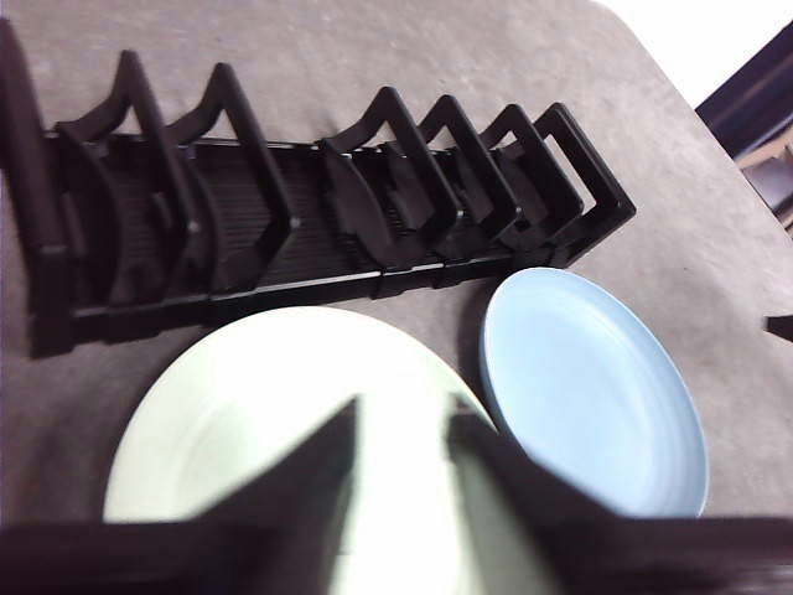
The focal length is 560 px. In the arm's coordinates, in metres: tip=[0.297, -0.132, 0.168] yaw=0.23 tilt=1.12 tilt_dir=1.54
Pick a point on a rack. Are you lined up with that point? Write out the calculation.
Rack: at (103, 241)
Spot straight below the gripper: (229, 574)
Gap right in the image ≈ -0.093 m
Gap up in the image ≈ 0.129 m
Image right, in the arm's axes = (cos(yaw), sin(yaw)) = (cos(0.23), sin(0.23)) = (0.974, 0.228)
Image up, in the arm's axes = (-sin(yaw), cos(yaw)) = (-0.228, 0.974)
Move = gap right · image right + gap up · image up = -0.093 · (0.974, 0.228) + 0.129 · (-0.228, 0.974) = (-0.120, 0.104) m
Goal = tip + move = (0.297, -0.132) + (-0.120, 0.104) = (0.177, -0.028) m
Length of the move = √((-0.120)² + 0.104²) = 0.159 m
Lined up (within 0.02 m)? 0.159 ≥ 0.02, so no
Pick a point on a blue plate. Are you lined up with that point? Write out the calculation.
Blue plate: at (582, 384)
Spot straight below the gripper: (229, 574)
Gap right in the image ≈ 0.235 m
Gap up in the image ≈ 0.158 m
Image right, in the arm's axes = (cos(yaw), sin(yaw)) = (cos(0.23), sin(0.23)) = (0.974, 0.228)
Image up, in the arm's axes = (-sin(yaw), cos(yaw)) = (-0.228, 0.974)
Move = gap right · image right + gap up · image up = 0.235 · (0.974, 0.228) + 0.158 · (-0.228, 0.974) = (0.193, 0.207) m
Goal = tip + move = (0.297, -0.132) + (0.193, 0.207) = (0.490, 0.075) m
Length of the move = √(0.193² + 0.207²) = 0.283 m
Lined up (within 0.02 m)? 0.283 ≥ 0.02, so no
